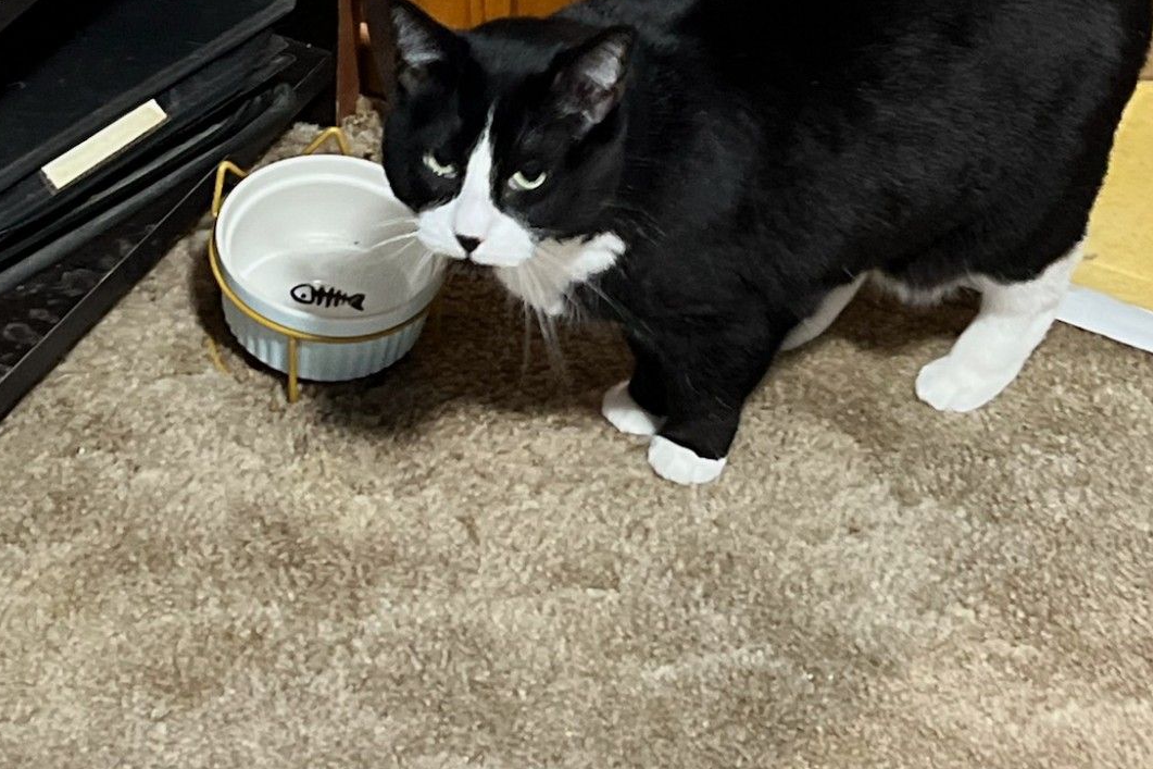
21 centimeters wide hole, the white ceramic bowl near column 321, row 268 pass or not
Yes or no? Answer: Yes
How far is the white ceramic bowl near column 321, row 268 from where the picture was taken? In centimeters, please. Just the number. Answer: 180.9
